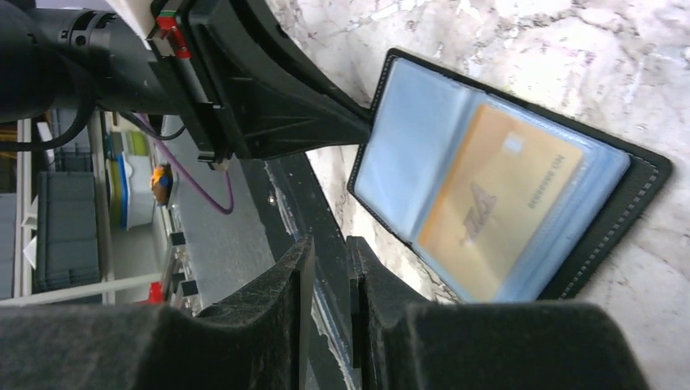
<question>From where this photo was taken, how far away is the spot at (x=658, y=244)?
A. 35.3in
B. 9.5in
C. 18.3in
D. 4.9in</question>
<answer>D</answer>
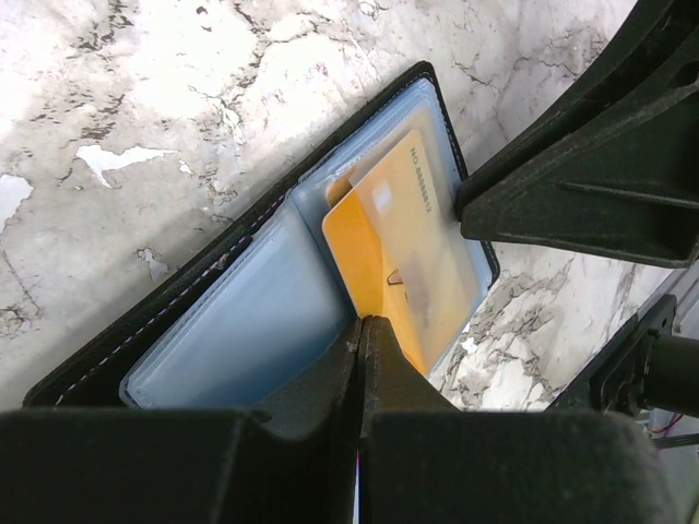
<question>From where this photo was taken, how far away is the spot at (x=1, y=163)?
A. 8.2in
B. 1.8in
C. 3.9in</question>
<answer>C</answer>
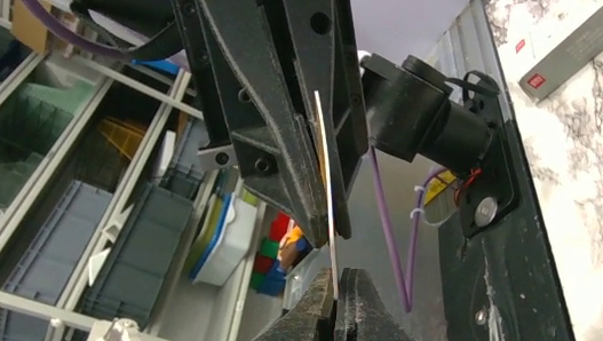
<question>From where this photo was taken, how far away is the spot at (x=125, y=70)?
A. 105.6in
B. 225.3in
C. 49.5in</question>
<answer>A</answer>
